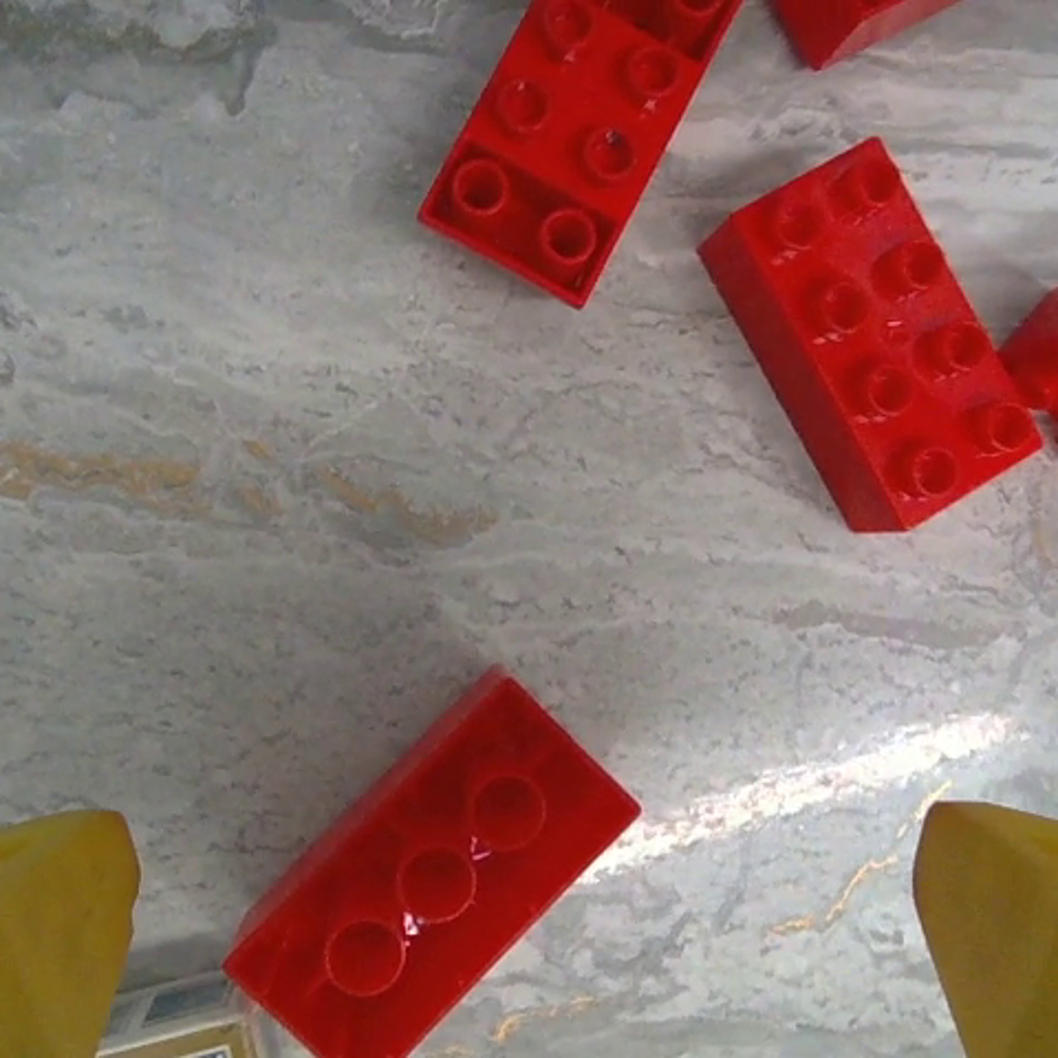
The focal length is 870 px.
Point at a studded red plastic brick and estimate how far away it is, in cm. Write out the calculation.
Pixel: (554, 155)
Endpoints: (496, 68), (660, 154)
Apparent size = sqrt((660 - 496)^2 + (154 - 68)^2) = 185 px
Real size: about 3.1 cm
Depth = focal length * real size / apparent size = 870 * 3.1 / 185 = 14.6 cm
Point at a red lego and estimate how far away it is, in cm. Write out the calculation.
Pixel: (829, 270)
Endpoints: (785, 187), (955, 501)
Apparent size = sqrt((955 - 785)^2 + (501 - 187)^2) = 357 px
Real size: about 6.2 cm
Depth = focal length * real size / apparent size = 870 * 6.2 / 357 = 15.1 cm
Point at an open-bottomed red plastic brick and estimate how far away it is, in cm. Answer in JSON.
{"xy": [829, 31], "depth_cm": 15.7}
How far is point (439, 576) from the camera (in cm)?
16.1
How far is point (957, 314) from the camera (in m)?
0.15
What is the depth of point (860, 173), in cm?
15.0
